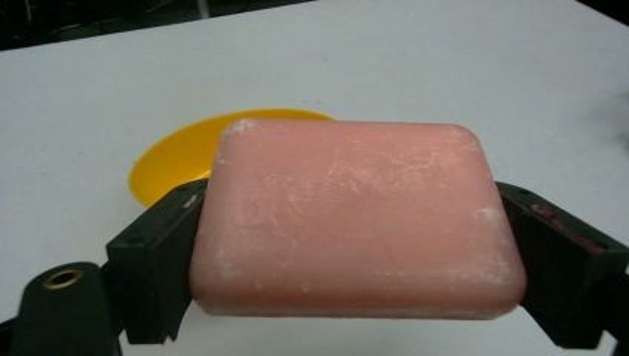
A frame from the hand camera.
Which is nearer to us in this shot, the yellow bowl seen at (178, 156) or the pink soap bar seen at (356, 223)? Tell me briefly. It's the pink soap bar.
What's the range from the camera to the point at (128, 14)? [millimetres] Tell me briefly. It's about 1619 mm away.
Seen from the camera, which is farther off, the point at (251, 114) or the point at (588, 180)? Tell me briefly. The point at (588, 180) lies farther out.
